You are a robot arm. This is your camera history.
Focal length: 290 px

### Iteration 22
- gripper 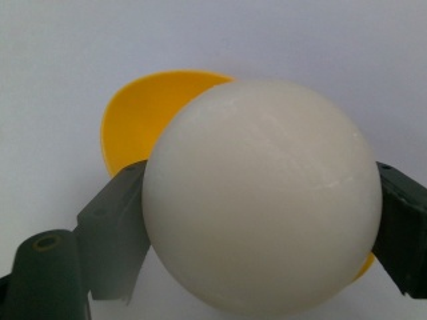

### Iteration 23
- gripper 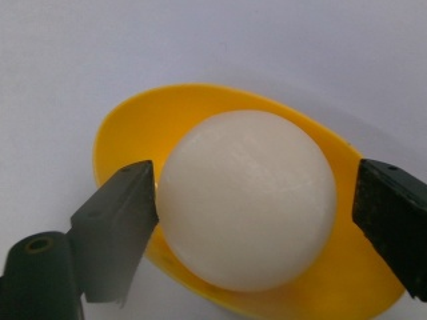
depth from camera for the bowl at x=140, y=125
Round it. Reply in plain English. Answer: 13 cm.
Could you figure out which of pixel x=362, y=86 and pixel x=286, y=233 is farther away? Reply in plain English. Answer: It would be pixel x=362, y=86.
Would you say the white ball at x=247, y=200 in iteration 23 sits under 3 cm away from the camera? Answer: no
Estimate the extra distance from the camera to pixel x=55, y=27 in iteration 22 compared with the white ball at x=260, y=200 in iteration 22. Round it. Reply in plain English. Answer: Something like 17 cm.
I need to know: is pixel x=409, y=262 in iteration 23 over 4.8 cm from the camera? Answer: yes
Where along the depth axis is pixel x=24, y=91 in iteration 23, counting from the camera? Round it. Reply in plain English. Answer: 22 cm.
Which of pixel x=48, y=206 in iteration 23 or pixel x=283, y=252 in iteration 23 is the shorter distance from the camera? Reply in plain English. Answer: Pixel x=283, y=252 in iteration 23 is closer.
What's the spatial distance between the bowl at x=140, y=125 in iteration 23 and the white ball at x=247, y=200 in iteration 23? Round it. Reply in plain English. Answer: About 8 cm, straight-line.
